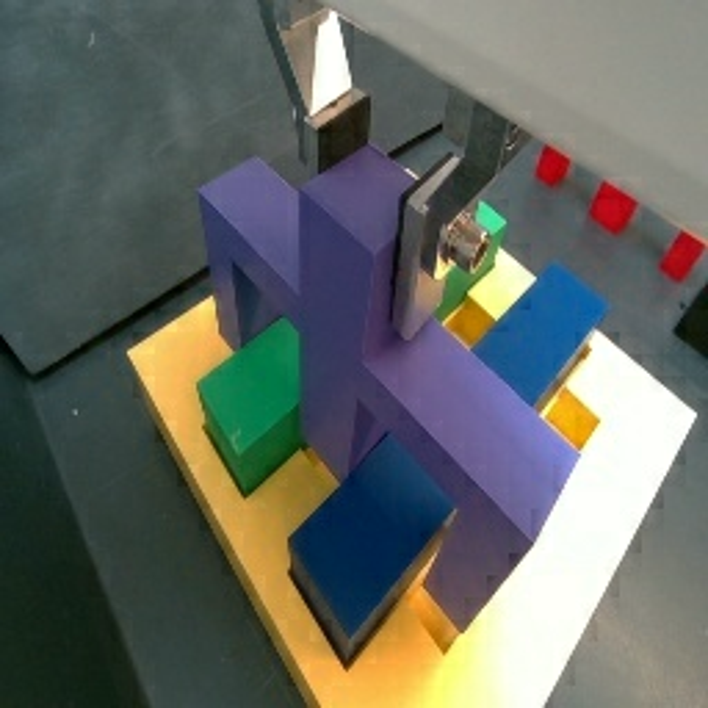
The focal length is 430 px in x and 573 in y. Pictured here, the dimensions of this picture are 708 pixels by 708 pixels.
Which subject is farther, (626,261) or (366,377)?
(626,261)

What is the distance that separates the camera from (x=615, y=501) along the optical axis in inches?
8.43

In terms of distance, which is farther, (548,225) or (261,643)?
(548,225)

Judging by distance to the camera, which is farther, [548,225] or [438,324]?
[548,225]

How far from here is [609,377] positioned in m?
0.253

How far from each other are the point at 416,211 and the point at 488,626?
142 millimetres

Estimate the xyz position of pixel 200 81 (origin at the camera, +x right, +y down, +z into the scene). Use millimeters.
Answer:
(-114, -162, 337)

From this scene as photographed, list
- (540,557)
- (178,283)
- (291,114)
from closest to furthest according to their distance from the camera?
(540,557), (178,283), (291,114)

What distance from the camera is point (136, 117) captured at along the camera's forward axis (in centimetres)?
31.4

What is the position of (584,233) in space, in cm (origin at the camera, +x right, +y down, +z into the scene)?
(22.7, -8.8, 40.8)

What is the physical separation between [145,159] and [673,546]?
404mm

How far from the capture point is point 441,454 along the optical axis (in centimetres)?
12.9

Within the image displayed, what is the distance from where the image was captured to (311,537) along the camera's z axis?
169mm

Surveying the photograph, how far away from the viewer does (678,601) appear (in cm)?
24.5

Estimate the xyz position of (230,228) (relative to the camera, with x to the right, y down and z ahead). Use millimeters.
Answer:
(-45, -38, 171)

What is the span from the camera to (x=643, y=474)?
0.222 m

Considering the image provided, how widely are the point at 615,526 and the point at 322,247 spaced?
180mm

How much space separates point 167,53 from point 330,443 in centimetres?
27.7

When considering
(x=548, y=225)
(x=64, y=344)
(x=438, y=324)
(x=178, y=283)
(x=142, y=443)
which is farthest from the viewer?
(x=548, y=225)

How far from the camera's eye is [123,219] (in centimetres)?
31.2

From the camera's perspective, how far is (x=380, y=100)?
1.409 ft

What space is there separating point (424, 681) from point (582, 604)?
7.7cm

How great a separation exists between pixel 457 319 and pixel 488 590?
172mm
